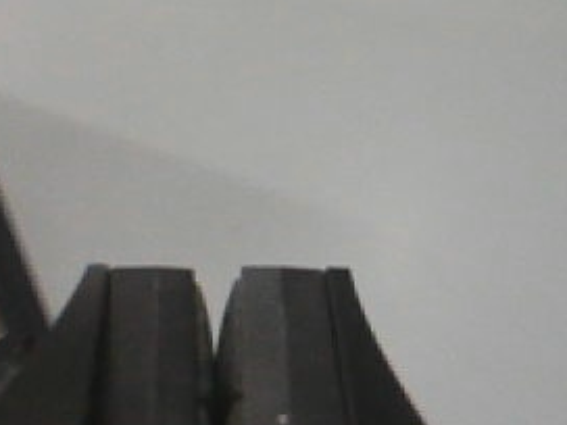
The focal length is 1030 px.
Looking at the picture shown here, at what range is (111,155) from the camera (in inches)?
76.86

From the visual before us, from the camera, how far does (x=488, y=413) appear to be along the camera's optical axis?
1376 mm

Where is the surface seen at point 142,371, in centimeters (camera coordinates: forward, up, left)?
(10.4, -1.6, 1.4)

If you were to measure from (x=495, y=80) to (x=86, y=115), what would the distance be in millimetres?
815

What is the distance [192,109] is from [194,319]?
6.385 ft

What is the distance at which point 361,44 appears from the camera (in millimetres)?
2140

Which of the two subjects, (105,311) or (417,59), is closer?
(105,311)

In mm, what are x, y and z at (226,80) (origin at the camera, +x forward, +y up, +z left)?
(2111, 273, 118)

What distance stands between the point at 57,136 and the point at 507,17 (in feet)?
3.150

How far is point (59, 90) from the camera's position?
7.157ft

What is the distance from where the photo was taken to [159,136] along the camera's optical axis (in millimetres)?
1975

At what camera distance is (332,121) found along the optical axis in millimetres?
1927

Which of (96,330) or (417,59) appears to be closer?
(96,330)

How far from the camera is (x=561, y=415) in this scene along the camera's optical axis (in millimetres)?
1360

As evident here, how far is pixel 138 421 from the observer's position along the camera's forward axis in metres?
0.097

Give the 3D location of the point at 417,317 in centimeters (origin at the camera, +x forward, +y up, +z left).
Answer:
(151.3, -14.6, -19.0)

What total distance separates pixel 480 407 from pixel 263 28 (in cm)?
113.6

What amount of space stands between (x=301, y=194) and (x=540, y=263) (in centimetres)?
41.1

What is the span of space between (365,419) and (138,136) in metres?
1.916

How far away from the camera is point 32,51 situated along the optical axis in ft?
7.749
